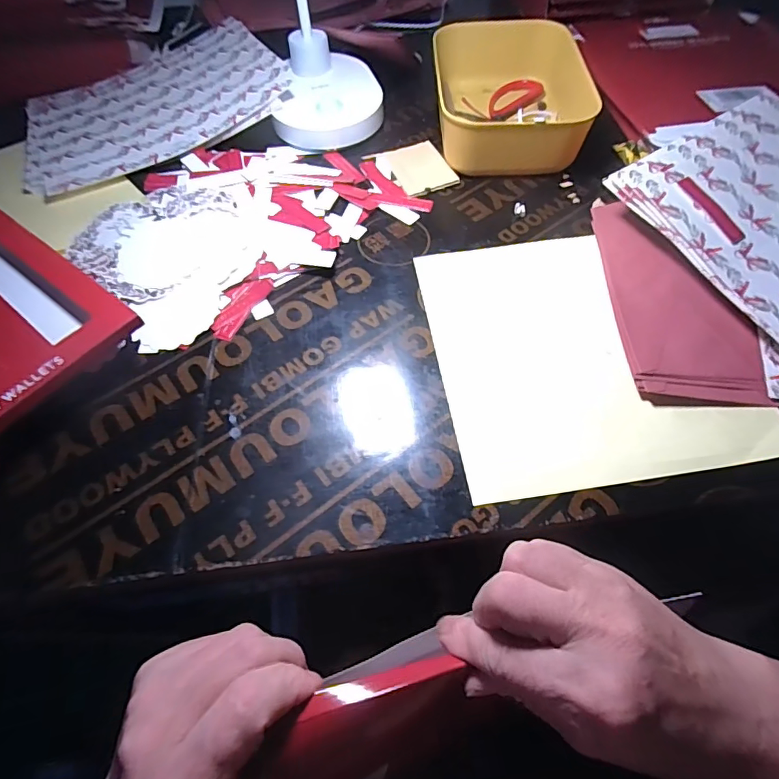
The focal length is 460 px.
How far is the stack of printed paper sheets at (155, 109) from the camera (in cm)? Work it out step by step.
Opposite edges: (23, 171), (286, 62)
True size: about 30.5 cm
Size in pixels = sqrt((286 - 23)^2 + (171 - 62)^2) = 285 px
Distance from the camera = focal length * true size / size in pixels = 460 * 30.5 / 285 = 49.2 cm
